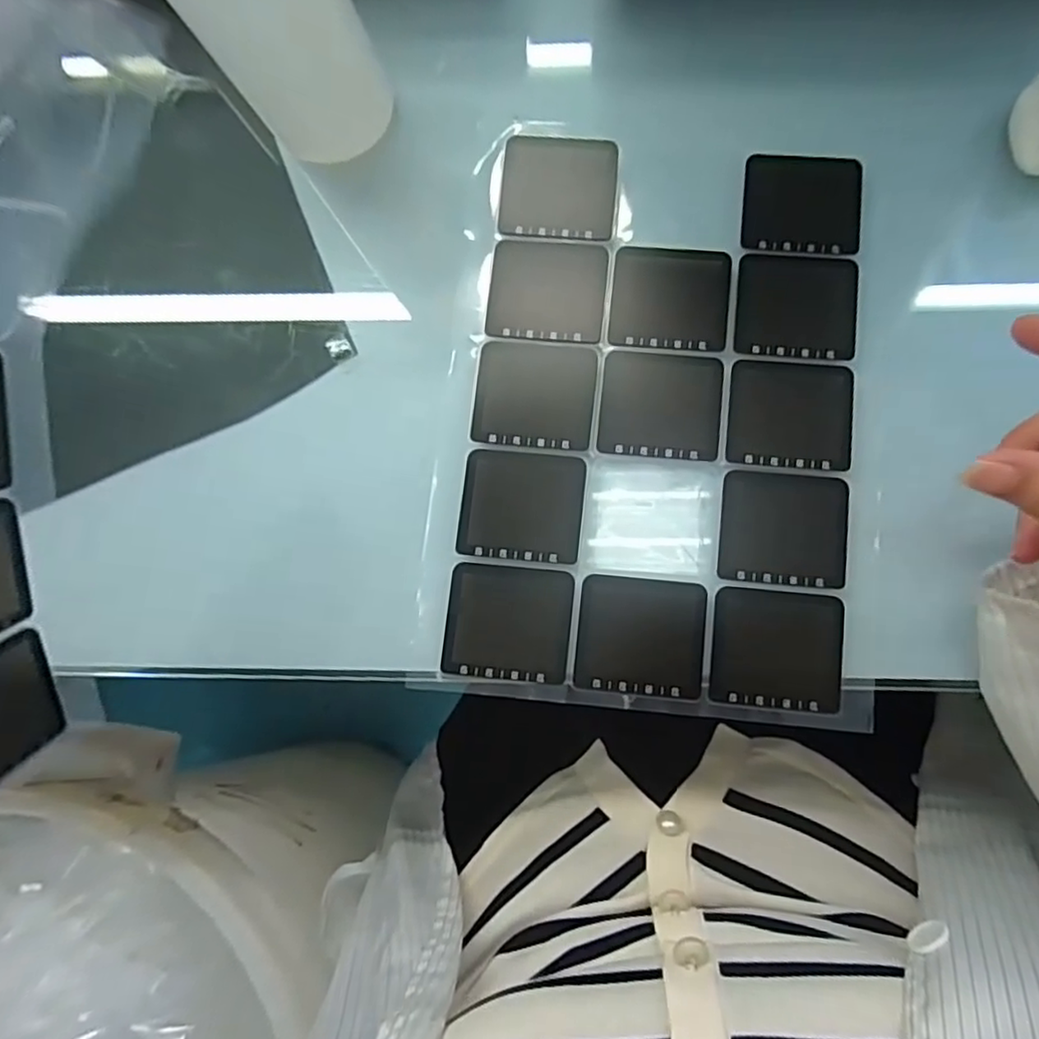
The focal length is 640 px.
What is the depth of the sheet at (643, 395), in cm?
29.6
